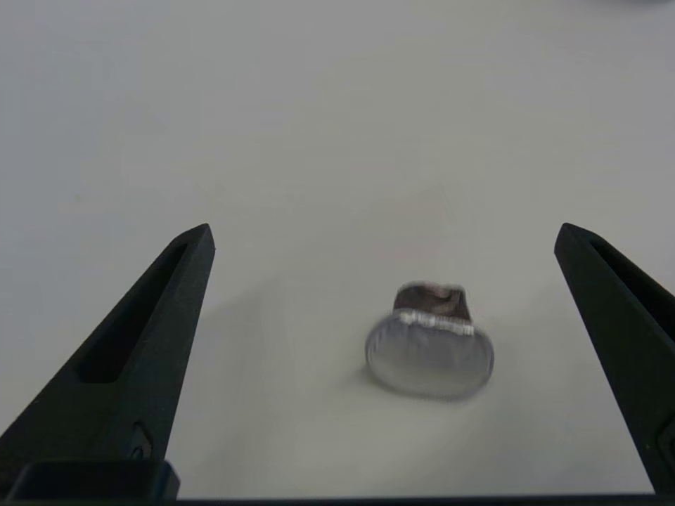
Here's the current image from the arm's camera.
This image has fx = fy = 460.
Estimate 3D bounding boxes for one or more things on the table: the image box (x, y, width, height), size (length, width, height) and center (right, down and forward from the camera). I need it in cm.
silver metal knob: [366, 283, 128, 117]; [3.4, 3.2, 2.9]; [2.6, 2.6, 13.5] cm

